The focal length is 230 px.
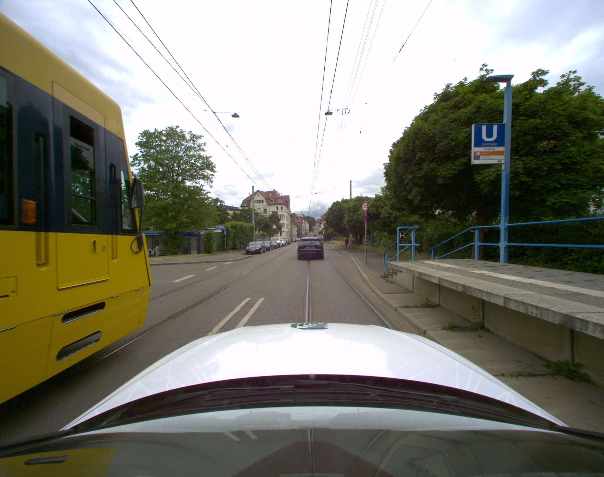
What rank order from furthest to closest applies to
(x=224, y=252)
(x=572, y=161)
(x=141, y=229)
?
(x=224, y=252) → (x=572, y=161) → (x=141, y=229)

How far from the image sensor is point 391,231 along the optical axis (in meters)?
17.2

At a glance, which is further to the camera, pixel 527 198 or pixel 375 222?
pixel 375 222

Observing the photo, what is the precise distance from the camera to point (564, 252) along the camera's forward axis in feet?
22.5

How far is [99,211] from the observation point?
2.48 m

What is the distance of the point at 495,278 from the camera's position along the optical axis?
3319 mm

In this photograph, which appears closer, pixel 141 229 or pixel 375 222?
pixel 141 229

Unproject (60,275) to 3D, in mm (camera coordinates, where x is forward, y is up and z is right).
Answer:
(2031, -341, -2210)

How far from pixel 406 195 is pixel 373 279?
14.0 feet

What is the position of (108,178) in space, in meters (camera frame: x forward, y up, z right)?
(2.66, 0.68, -2.32)

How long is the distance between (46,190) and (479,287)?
460 cm

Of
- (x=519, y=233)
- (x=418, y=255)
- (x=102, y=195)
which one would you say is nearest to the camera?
(x=102, y=195)

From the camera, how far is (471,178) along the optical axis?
26.6 ft

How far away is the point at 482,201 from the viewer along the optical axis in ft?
27.3

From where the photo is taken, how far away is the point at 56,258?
2016 millimetres

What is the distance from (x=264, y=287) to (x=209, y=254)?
1655cm

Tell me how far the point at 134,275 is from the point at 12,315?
4.36 ft

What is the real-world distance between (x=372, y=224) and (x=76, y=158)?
688 inches

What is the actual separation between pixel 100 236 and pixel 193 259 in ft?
50.0

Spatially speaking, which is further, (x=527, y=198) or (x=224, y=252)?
(x=224, y=252)

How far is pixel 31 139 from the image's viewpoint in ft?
6.05

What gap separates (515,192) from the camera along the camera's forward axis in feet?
21.4

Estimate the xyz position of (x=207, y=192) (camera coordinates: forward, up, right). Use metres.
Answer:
(20.33, 3.92, -8.89)
